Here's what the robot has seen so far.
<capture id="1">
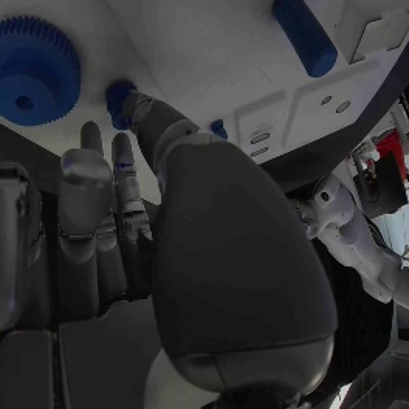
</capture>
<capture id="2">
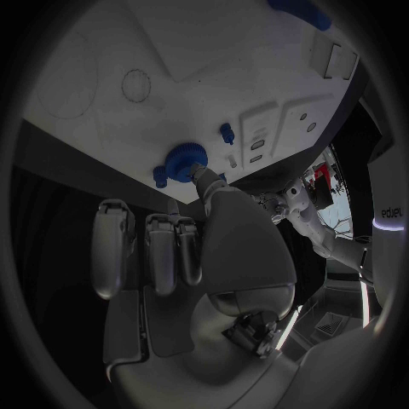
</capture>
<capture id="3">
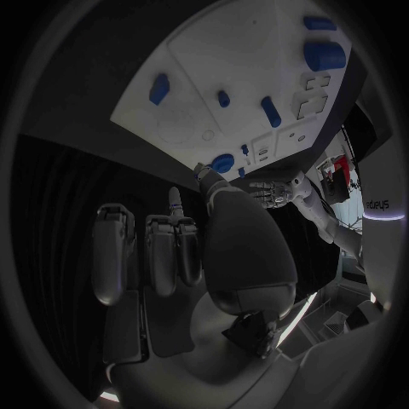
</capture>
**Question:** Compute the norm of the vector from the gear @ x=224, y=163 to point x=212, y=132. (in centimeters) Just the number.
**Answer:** 8.9

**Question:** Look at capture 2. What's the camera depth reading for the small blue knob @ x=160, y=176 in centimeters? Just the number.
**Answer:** 14.8

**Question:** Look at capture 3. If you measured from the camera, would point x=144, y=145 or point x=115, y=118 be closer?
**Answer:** point x=115, y=118

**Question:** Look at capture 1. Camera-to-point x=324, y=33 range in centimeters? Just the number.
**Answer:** 7.5

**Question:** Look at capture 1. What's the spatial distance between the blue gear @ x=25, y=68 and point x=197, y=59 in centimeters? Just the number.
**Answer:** 9.3

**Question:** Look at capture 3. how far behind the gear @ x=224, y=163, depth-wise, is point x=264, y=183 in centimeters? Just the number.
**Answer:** 13.9

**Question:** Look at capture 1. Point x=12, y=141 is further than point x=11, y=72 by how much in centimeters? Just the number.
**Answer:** 5.9

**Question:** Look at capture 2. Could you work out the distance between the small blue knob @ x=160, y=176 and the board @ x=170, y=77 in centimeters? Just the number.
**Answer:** 10.0

